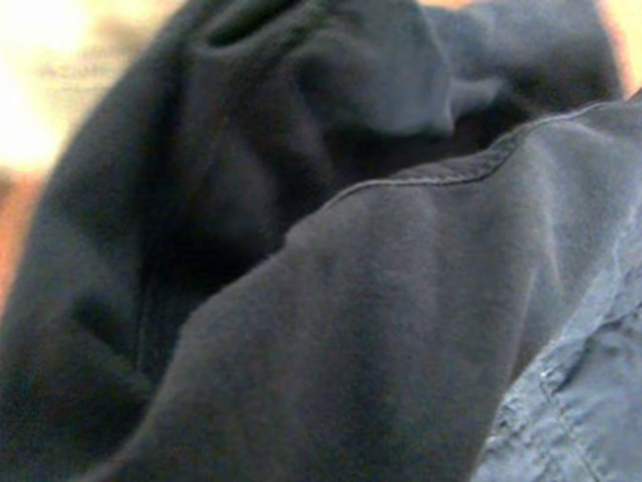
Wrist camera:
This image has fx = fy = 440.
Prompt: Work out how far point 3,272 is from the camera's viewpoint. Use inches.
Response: The camera is 5.1 in from point 3,272.

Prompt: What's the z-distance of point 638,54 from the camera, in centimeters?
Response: Somewhere near 24.3 cm.

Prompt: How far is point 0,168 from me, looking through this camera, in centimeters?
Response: 13.3 cm from the camera.

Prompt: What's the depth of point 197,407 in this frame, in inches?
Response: It's 2.8 in away.

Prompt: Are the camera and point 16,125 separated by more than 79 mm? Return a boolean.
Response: True

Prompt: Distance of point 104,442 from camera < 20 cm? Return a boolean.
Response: True

